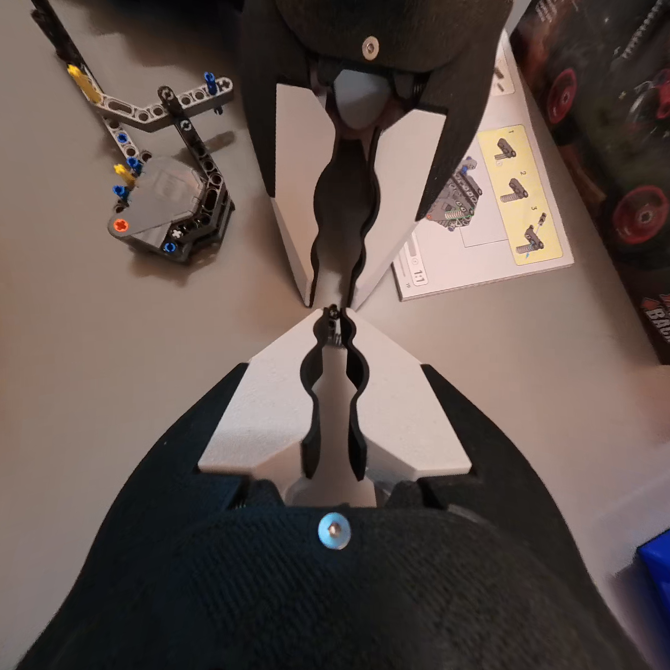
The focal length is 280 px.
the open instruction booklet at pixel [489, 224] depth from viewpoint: 19cm.
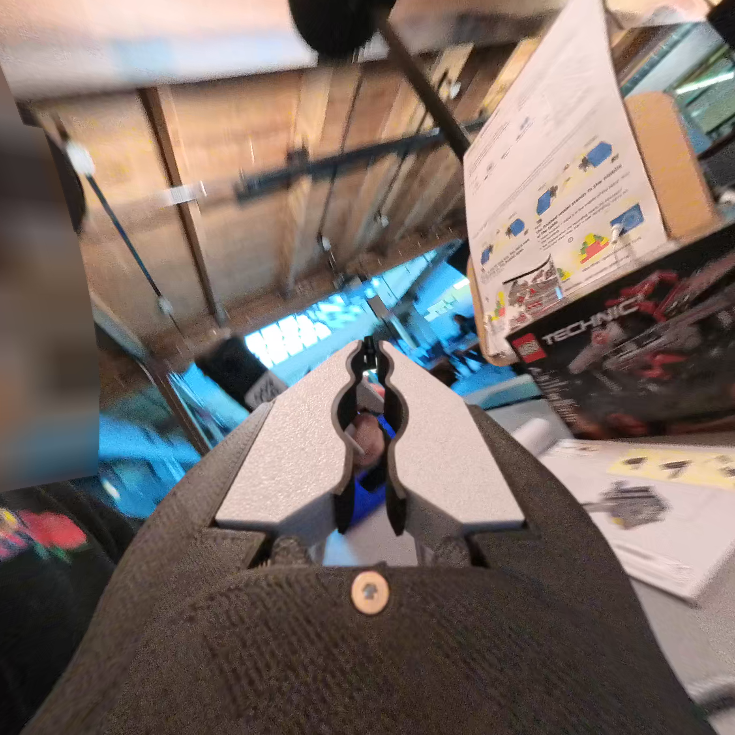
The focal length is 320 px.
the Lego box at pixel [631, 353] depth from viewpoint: 26cm.
